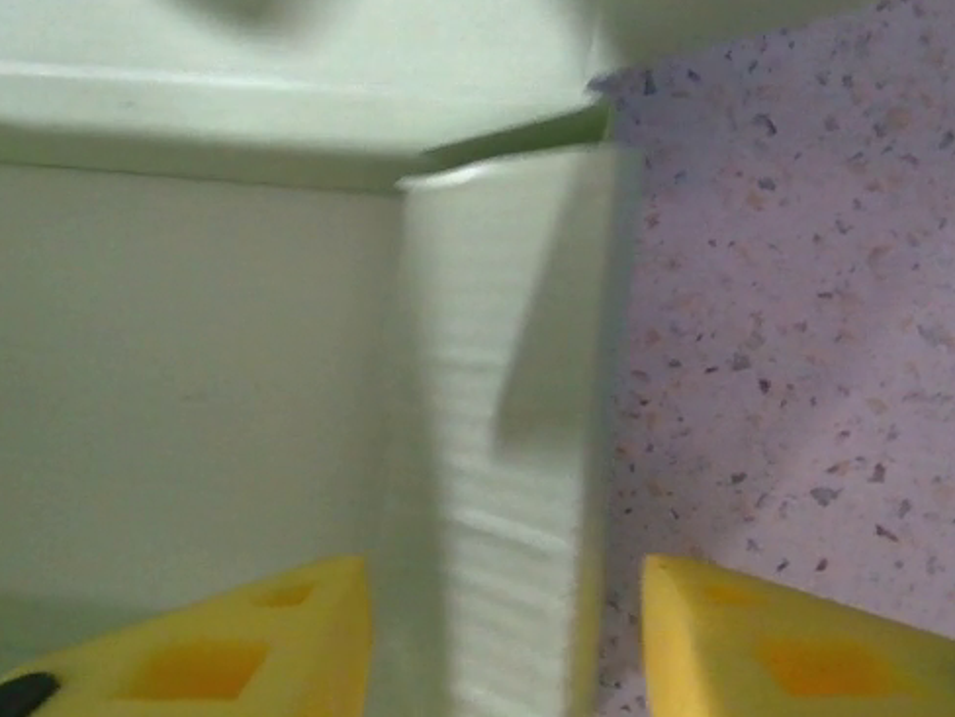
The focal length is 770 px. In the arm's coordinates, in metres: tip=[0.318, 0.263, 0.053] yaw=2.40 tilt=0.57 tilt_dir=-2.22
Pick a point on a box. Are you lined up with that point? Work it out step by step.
Box: pixel (247, 194)
Where the gripper would land: (517, 532)
Gap right in the image ≈ -0.049 m
Gap up in the image ≈ 0.061 m
Image right, in the arm's axes = (cos(yaw), sin(yaw)) = (cos(2.40), sin(2.40)) = (-0.737, 0.675)
Image up, in the arm's axes = (-sin(yaw), cos(yaw)) = (-0.675, -0.737)
Move = gap right × image right + gap up × image up = -0.049 × (-0.737, 0.675) + 0.061 × (-0.675, -0.737) = (-0.005, -0.078) m
Goal = tip + move = (0.318, 0.263) + (-0.005, -0.078) = (0.313, 0.185) m
Distance to move = √((-0.005)² + (-0.078)²) = 0.078 m
Lined up (within 0.02 m)? 0.078 ≥ 0.02, so no
